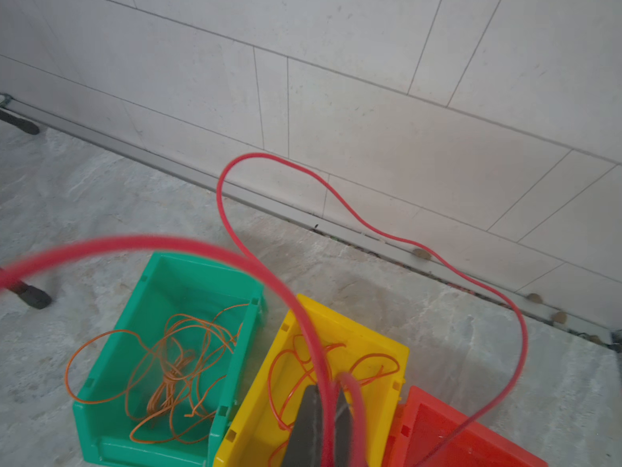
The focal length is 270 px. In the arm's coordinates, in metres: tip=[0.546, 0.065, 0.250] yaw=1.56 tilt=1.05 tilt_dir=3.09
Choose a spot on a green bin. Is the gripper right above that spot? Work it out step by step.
Green bin: at (190, 285)
Where the gripper would land: (303, 421)
Gap right in the image ~ -0.144 m
Gap up in the image ~ 0.127 m
Image right, in the arm's axes = (cos(yaw), sin(yaw)) = (cos(1.56), sin(1.56)) = (0.011, 1.000)
Image up, in the arm's axes = (-sin(yaw), cos(yaw)) = (-1.000, 0.011)
Move = gap right * image right + gap up * image up = -0.144 * (0.011, 1.000) + 0.127 * (-1.000, 0.011) = (-0.129, -0.143) m
Target = tip + move = (0.546, 0.065) + (-0.129, -0.143) = (0.417, -0.078) m
Length of the move = sqrt((-0.129)**2 + (-0.143)**2) = 0.193 m
Lined up (within 0.02 m)? 0.193 >= 0.02, so no
